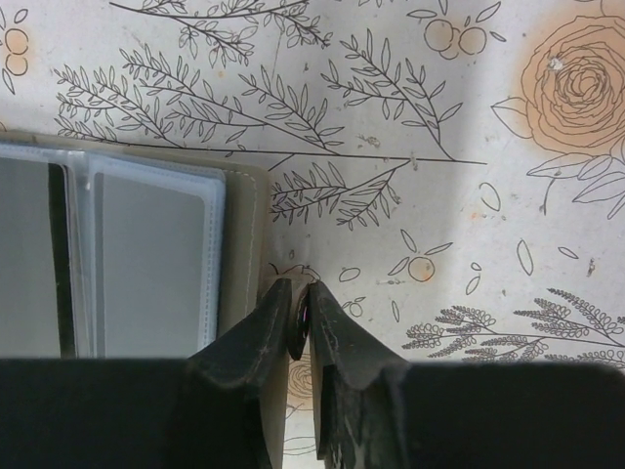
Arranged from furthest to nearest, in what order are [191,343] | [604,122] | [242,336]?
[191,343] > [604,122] > [242,336]

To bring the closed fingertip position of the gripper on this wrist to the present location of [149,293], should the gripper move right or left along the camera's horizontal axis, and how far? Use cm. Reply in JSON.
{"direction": "left", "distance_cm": 5.5}

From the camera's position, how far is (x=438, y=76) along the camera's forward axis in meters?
0.136

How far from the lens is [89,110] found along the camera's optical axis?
6.06 inches

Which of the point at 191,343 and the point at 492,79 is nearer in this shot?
the point at 492,79

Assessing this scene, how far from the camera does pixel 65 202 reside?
151 mm

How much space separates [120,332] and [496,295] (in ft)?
0.460

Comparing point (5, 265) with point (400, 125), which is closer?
point (400, 125)

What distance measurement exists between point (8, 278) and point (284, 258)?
0.364 ft

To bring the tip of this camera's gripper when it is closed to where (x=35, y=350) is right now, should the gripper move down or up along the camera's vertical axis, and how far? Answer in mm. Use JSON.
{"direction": "down", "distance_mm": 28}

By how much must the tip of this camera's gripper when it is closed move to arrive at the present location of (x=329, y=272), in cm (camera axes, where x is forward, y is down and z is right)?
(0.7, -0.6, 1.1)

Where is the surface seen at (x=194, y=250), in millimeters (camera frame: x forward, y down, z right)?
(145, 6, -41)

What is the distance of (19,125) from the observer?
0.159m

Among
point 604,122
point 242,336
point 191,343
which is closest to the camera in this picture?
point 242,336

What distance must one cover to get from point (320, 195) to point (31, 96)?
11.6 centimetres

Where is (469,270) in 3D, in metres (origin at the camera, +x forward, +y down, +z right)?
(0.149, 0.012, 0.055)

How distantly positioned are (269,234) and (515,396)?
0.420 feet

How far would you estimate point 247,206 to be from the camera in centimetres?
14.6

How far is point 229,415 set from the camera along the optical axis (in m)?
0.047

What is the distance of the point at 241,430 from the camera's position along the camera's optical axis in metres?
0.052

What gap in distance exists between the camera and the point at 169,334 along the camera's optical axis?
15.7 cm

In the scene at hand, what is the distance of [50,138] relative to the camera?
0.158 meters

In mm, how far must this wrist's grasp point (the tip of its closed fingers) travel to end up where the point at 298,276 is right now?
10

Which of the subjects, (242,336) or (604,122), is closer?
(242,336)

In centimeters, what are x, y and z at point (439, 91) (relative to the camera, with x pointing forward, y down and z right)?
(13.7, -4.6, 4.1)

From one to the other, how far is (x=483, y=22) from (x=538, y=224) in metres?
0.067

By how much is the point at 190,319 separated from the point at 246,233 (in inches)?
1.53
